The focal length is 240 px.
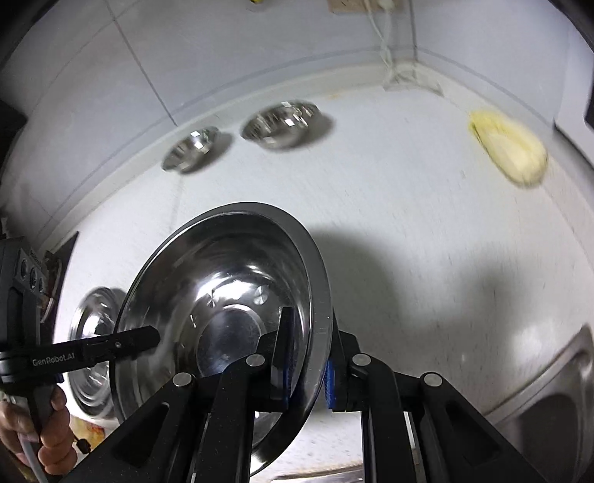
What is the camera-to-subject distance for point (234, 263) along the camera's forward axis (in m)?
0.193

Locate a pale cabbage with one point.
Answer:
(510, 148)

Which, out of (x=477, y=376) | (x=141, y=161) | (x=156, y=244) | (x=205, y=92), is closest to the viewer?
(x=477, y=376)

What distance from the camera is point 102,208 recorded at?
477mm

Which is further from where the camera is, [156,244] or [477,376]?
[156,244]

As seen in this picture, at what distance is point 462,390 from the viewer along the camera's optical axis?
0.131m

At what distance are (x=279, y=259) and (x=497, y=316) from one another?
0.205m

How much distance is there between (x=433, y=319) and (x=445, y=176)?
0.181m

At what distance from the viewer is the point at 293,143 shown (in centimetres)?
35.3

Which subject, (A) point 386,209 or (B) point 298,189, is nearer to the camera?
(A) point 386,209

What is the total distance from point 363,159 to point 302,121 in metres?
0.113

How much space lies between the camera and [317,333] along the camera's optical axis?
95 mm

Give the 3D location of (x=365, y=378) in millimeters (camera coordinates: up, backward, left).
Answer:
(-47, -68, -23)

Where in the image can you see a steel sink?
(563, 387)

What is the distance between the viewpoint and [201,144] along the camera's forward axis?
0.400 metres

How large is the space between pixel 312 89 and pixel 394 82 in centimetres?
18.6

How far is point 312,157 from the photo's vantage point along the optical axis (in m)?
0.321

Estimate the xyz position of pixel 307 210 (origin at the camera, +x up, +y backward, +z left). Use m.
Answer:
(0.035, -0.270, -0.012)

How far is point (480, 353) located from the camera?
5.57 inches
